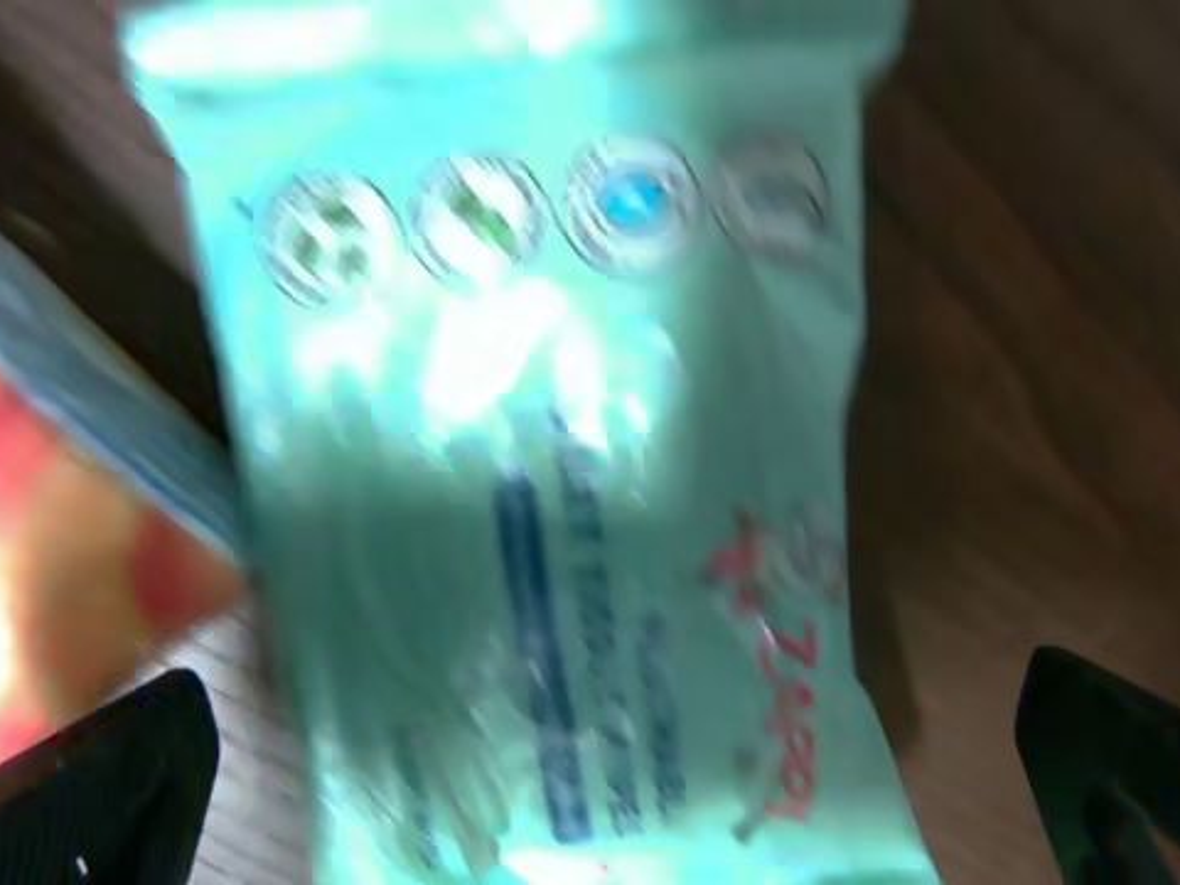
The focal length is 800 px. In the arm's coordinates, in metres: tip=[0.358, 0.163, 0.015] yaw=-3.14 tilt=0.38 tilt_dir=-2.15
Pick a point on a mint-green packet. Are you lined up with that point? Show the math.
Mint-green packet: at (527, 200)
Going straight down, the gripper lands at: (568, 664)
Gap right in the image ≈ -0.009 m
Gap up in the image ≈ 0.060 m
Image right, in the arm's axes = (cos(yaw), sin(yaw)) = (cos(-3.14), sin(-3.14)) = (-1.000, -0.002)
Image up, in the arm's axes = (-sin(yaw), cos(yaw)) = (0.002, -1.000)
Move = gap right × image right + gap up × image up = -0.009 × (-1.000, -0.002) + 0.060 × (0.002, -1.000) = (0.009, -0.060) m
New position = tip + move = (0.358, 0.163) + (0.009, -0.060) = (0.367, 0.103) m
Length of the move = √(0.009² + (-0.060)²) = 0.061 m
Lined up (within 0.02 m)? 0.061 ≥ 0.02, so no
